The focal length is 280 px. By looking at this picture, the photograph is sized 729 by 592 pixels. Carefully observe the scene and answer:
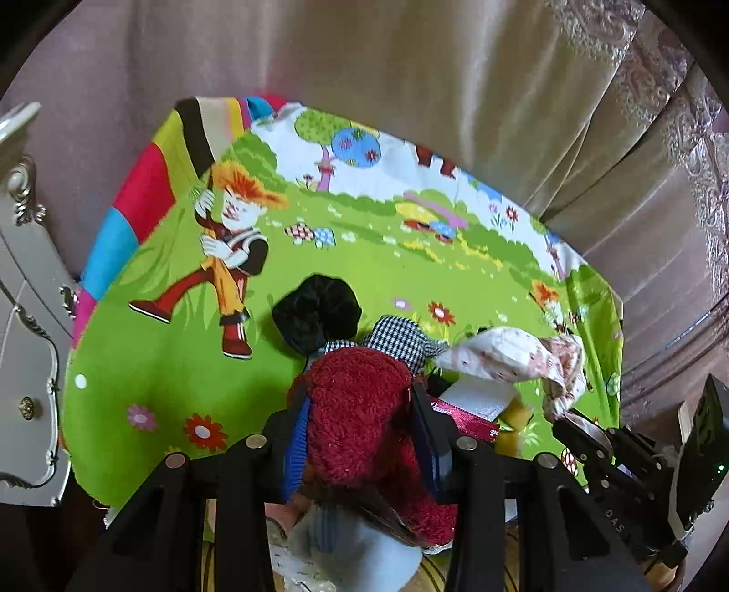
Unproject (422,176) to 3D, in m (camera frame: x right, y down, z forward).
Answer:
(0.129, -0.281, 0.513)

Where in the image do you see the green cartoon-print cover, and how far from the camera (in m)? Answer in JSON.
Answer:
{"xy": [182, 364], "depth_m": 0.191}

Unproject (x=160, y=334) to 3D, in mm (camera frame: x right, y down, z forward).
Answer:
(-160, 16, 185)

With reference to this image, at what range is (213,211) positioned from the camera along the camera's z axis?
27.1 cm

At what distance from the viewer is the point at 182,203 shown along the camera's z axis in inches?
8.83

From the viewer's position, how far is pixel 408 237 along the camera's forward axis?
0.41m

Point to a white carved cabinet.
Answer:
(28, 319)

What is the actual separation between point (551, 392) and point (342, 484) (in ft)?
0.57

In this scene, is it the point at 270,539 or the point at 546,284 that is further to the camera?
the point at 546,284

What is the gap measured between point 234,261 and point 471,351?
242mm

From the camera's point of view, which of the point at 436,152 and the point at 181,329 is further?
the point at 436,152

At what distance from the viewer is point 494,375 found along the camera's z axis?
0.549 feet

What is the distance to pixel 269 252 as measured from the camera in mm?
297

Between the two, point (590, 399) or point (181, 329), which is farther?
point (590, 399)

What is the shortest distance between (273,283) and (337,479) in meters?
0.22

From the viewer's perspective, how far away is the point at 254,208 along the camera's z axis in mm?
327

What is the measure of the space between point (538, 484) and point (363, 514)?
66mm

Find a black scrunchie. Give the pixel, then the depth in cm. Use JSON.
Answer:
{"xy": [317, 314], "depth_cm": 23.4}

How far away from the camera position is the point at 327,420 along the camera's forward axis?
0.341 feet

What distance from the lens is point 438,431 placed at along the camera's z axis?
0.267 ft
